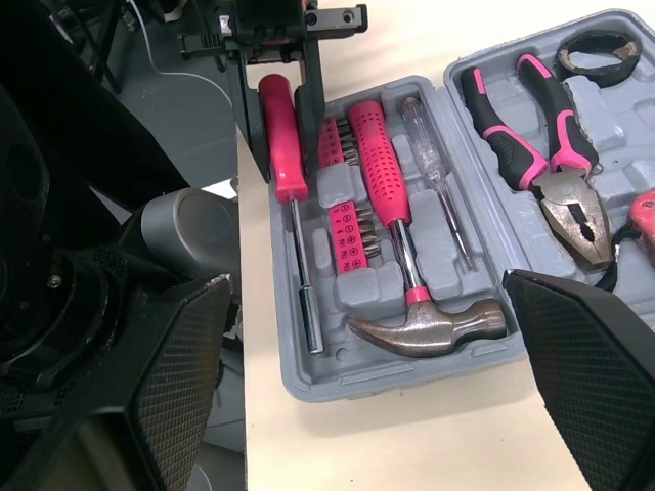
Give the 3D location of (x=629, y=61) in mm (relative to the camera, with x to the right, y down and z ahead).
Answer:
(175, -110, 234)

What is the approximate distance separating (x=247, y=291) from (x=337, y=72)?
0.194m

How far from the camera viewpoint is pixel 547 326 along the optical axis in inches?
3.19

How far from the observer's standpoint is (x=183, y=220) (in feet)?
1.228

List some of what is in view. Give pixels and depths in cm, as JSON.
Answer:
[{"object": "pink screwdriver", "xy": [281, 142], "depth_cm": 22.6}, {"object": "black tape roll", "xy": [599, 57], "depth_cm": 24.9}, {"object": "hammer", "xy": [408, 286], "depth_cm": 20.5}, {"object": "tester screwdriver", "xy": [440, 188], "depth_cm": 22.7}, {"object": "pliers", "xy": [532, 153], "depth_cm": 21.4}]

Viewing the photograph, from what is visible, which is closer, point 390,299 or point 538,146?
point 390,299

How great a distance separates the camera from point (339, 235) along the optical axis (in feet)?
0.748

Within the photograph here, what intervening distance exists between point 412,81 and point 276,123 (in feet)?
0.337

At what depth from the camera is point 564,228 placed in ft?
0.641

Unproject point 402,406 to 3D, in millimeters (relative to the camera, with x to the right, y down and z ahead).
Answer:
(34, 74, 188)

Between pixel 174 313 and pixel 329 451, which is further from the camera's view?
pixel 329 451

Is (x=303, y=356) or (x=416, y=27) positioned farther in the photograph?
(x=416, y=27)

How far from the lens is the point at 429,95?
0.260m

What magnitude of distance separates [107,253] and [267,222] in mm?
141

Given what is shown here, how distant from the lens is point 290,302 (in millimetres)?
217

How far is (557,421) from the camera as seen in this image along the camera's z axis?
8.0cm

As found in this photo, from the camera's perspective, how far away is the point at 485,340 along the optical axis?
18.2 cm

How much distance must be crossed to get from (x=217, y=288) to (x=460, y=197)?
0.165 meters
